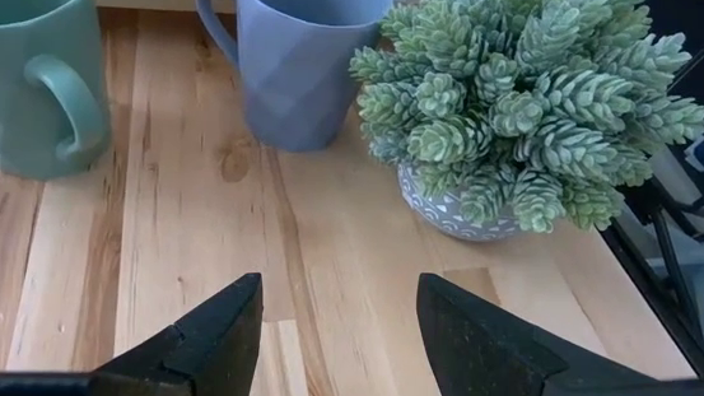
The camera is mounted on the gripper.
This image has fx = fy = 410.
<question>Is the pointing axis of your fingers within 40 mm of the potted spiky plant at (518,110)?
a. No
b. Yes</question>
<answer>a. No</answer>
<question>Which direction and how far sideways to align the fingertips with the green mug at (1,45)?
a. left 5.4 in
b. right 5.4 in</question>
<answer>a. left 5.4 in</answer>
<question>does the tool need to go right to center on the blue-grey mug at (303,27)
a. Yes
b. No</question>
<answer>b. No</answer>
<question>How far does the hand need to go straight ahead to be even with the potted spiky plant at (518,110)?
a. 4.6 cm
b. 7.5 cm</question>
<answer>b. 7.5 cm</answer>
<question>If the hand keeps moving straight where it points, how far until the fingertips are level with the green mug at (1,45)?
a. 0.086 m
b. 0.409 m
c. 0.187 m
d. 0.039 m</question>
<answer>a. 0.086 m</answer>
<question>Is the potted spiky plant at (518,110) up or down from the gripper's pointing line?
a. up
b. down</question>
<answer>a. up</answer>
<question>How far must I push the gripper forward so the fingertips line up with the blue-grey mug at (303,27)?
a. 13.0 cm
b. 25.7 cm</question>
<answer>a. 13.0 cm</answer>
